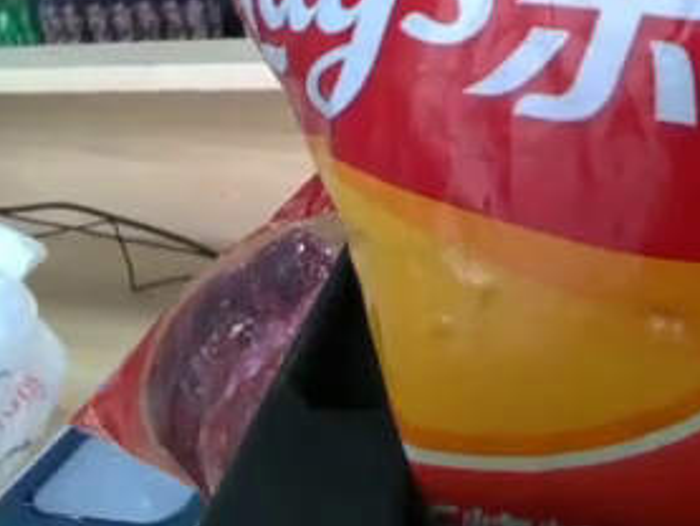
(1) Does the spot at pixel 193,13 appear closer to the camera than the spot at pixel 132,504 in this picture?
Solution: no
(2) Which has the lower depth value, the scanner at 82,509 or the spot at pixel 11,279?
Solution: the scanner at 82,509
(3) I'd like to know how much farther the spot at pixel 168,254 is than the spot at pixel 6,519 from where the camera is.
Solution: about 17.0 inches
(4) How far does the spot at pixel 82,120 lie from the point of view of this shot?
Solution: about 30.2 inches
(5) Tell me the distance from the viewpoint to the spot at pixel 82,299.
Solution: about 28.5 inches
